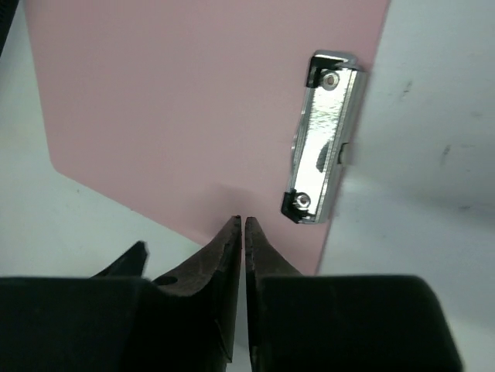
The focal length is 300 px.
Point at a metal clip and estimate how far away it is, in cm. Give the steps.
Pixel: (336, 80)
Opposite edges: (306, 222), (341, 53)
Size in the image = √((341 − 306)² + (222 − 53)²) = 173 px
True size ≈ 9.6 cm
Distance from the camera = focal length × true size / size in the image = 300 × 9.6 / 173 = 16.6 cm
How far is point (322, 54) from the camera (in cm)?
15.6
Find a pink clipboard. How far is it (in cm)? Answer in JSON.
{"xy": [172, 98], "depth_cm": 21.7}
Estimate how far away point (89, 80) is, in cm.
25.8
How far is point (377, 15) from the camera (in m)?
0.138
